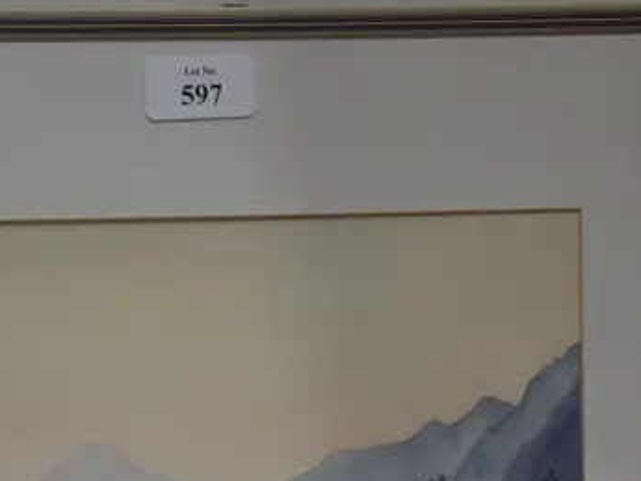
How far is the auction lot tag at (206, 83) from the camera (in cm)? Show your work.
Endpoints: (144, 90), (255, 85)
Physical size ~ 3.9 cm
Apparent size = sqrt((255 - 144)**2 + (90 - 85)**2) = 111 px
Focal length ~ 4610 px
Depth = focal length * physical size / apparent size = 4610 * 3.9 / 111 = 162.0 cm
